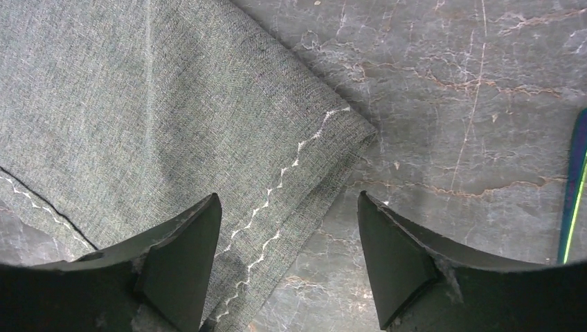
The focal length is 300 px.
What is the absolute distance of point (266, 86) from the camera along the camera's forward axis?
0.598 feet

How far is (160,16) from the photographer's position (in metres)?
0.207

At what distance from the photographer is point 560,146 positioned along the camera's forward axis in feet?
0.518

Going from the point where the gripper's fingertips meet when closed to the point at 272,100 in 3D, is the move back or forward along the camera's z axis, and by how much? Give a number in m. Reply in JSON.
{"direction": "forward", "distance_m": 0.030}

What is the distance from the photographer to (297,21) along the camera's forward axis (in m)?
0.184

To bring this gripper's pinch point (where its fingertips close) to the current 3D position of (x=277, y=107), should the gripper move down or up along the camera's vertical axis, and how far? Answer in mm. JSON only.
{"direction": "up", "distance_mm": 52}

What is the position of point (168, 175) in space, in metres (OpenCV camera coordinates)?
(-0.092, 0.006, 0.222)

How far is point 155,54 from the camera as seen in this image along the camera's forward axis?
21.1 centimetres

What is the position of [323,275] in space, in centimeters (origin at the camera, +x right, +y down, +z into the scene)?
(2.1, 7.3, 20.1)

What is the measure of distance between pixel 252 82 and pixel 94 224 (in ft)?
0.595

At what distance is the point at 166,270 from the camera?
85 millimetres

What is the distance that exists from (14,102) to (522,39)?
37.0cm

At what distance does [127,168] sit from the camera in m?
0.231

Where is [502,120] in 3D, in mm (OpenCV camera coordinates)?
(116, -26, 163)

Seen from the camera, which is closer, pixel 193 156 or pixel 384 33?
pixel 384 33

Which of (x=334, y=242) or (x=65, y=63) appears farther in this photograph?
(x=65, y=63)

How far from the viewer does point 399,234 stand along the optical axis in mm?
93

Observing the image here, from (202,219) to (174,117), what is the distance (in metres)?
0.121

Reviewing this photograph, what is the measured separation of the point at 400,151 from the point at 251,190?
0.101 meters

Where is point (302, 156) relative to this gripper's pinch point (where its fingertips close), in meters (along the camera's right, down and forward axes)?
(0.008, -0.023, 0.025)

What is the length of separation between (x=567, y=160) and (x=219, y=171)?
206 millimetres

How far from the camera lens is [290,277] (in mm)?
208

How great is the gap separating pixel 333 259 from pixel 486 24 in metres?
0.163

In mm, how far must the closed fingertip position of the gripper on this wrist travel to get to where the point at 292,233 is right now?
60

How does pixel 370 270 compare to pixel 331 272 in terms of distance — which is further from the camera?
pixel 331 272

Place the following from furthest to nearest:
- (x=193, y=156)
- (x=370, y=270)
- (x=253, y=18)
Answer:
(x=193, y=156)
(x=253, y=18)
(x=370, y=270)

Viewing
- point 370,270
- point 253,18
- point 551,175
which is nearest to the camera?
point 370,270
